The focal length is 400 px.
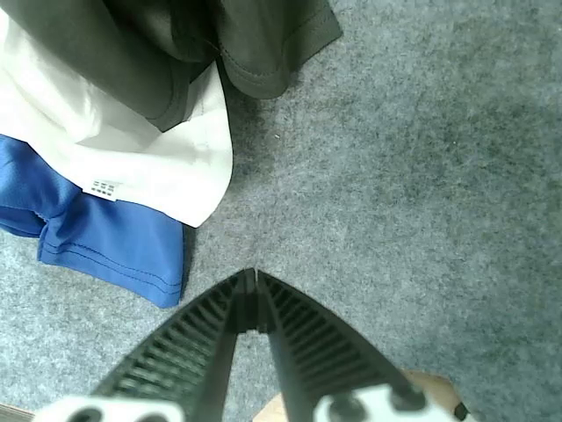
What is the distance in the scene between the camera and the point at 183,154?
19.6cm

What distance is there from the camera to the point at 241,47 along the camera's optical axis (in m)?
0.187

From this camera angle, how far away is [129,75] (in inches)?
6.24

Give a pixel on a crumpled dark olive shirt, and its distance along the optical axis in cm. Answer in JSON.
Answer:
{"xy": [246, 40], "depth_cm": 18.4}

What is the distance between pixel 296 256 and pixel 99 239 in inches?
5.11

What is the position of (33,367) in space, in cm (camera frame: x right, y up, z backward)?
(-17.6, -11.1, -28.3)

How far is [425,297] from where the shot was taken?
231mm

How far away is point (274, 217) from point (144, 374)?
0.534 feet

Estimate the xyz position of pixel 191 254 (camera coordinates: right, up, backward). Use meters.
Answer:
(-0.057, -0.027, -0.256)

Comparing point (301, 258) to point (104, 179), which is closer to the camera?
point (104, 179)

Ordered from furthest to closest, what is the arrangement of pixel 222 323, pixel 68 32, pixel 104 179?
pixel 104 179
pixel 68 32
pixel 222 323

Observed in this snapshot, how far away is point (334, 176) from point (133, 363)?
0.170m

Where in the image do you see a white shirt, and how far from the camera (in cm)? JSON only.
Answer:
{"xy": [123, 140], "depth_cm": 19.3}

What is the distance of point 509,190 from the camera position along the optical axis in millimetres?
222

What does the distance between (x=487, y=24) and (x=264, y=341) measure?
0.736 ft

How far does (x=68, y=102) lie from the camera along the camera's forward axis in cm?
16.5

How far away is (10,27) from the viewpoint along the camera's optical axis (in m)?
0.140

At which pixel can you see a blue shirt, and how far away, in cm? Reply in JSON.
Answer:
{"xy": [105, 237], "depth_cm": 25.9}

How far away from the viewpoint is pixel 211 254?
254mm

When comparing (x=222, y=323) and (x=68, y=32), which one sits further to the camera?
(x=68, y=32)
